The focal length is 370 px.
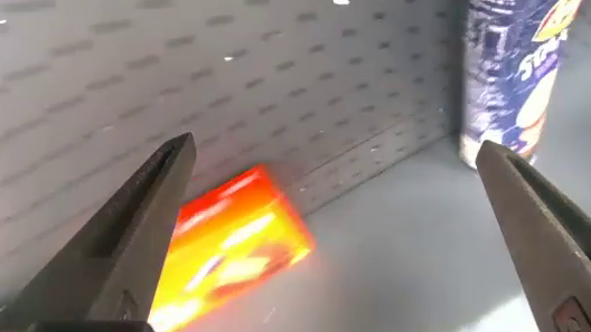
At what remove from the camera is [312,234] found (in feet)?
1.14

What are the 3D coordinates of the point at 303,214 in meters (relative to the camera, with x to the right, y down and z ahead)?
(0.008, 0.047, 0.359)

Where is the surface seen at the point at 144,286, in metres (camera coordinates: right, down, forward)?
(-0.037, 0.030, 0.091)

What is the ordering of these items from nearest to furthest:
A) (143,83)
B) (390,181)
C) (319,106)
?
(143,83) < (319,106) < (390,181)

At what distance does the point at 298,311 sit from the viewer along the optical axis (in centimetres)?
30.8

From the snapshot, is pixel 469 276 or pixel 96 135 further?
pixel 469 276

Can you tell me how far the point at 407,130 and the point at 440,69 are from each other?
0.201 feet

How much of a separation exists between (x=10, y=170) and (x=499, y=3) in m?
0.30

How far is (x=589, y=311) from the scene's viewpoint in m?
0.07

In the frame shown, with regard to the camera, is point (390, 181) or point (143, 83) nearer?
point (143, 83)

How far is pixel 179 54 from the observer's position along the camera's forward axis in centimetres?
21.7

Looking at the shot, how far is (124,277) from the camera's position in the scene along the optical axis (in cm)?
8.0

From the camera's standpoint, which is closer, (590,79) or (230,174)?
(230,174)

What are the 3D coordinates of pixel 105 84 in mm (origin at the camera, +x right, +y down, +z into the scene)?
(-107, -46, 211)

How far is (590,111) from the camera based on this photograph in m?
0.35

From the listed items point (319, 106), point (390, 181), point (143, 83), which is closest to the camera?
point (143, 83)

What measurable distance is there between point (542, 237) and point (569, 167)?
303mm

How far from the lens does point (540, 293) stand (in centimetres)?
8.9

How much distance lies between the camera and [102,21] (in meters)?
0.19

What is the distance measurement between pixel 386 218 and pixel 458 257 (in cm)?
6.9

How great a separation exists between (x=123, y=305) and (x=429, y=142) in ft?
1.12

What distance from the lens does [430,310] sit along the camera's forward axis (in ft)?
0.93

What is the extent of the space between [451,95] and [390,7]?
0.402 ft
